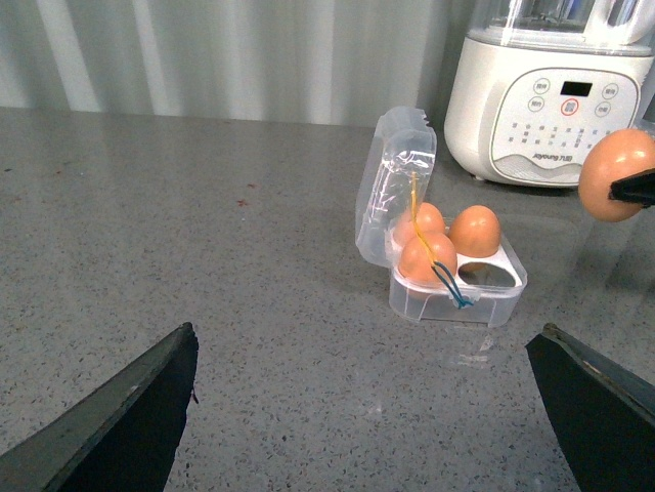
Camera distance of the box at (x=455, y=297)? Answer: It's 28.4 centimeters away.
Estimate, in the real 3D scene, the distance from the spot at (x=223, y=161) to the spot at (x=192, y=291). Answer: 29.6 centimeters or so.
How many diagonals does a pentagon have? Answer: A pentagon has five diagonals.
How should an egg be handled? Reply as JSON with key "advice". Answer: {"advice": "Grip it gently and evenly, and set it down softly so the shell doesn't crack."}
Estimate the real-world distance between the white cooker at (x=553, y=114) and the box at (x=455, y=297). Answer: approx 30.5 centimeters
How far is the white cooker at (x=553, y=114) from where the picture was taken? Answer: I'd estimate 45.8 centimeters.
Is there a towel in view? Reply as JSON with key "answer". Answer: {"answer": "no"}
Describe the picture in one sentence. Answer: On a speckled grey surface, a clear plastic carton holds brown eggs near a white appliance with a control panel, while another egg is held up at the right edge.
